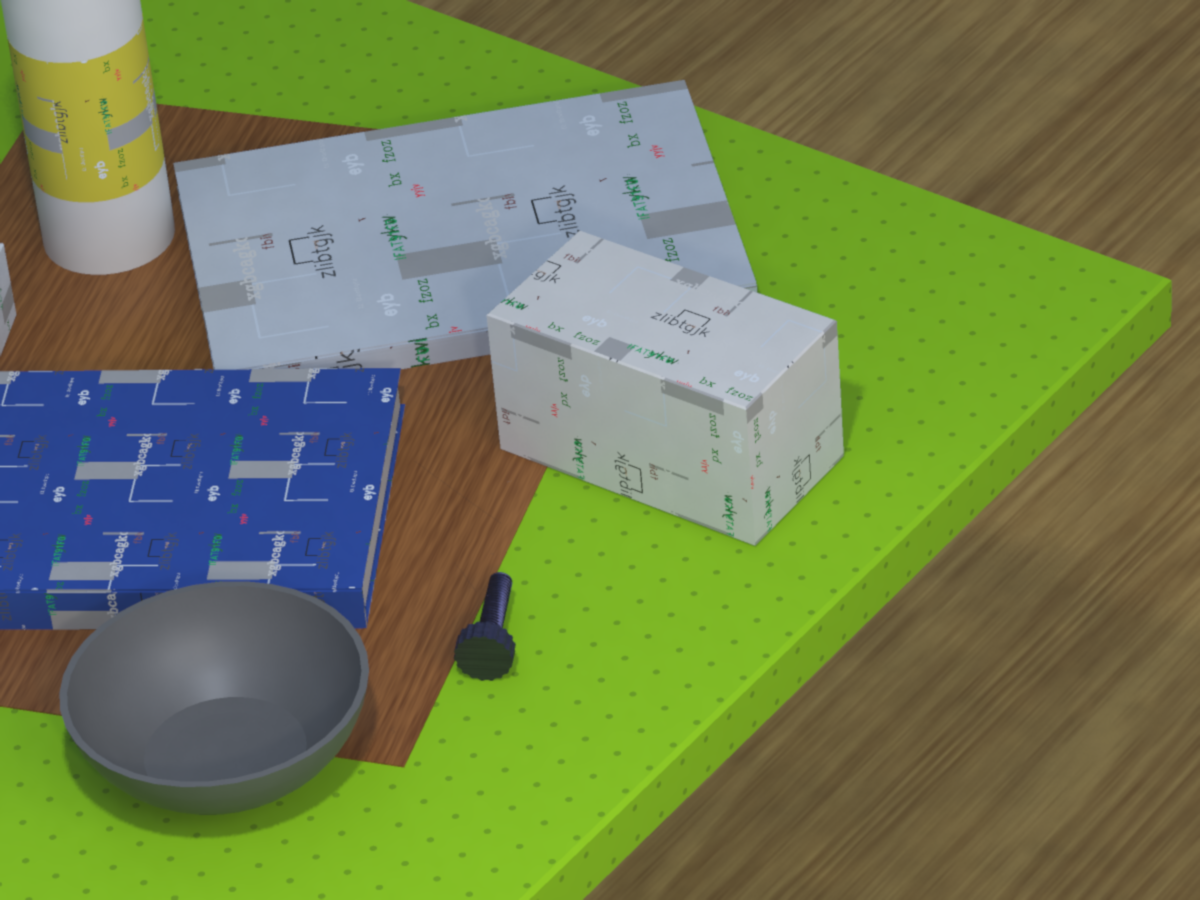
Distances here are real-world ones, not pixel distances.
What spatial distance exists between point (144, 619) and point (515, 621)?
15.3 centimetres

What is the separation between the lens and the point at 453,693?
1.991 metres

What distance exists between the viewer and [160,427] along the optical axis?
2.105 meters

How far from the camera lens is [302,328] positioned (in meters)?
2.164

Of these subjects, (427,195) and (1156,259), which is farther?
(1156,259)

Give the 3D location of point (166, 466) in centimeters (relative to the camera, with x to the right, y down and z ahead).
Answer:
(-18.2, 0.7, 208.4)

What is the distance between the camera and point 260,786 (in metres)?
1.902

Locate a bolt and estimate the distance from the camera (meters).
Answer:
(488, 635), 1.982 meters

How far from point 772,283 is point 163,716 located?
37.2 centimetres

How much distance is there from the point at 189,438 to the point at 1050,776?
3.408 ft

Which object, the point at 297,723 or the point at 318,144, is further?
the point at 318,144

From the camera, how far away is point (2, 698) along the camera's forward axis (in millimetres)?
2007

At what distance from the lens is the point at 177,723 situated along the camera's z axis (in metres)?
1.981

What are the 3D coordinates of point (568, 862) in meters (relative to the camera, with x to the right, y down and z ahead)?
(-0.012, 0.159, 1.912)

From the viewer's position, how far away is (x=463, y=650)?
198.7 centimetres

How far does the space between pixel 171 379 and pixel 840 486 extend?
0.294 meters

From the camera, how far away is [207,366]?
2.171 meters

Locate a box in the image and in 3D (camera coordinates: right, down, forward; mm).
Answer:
(667, 386), at (28, -26, 2023)
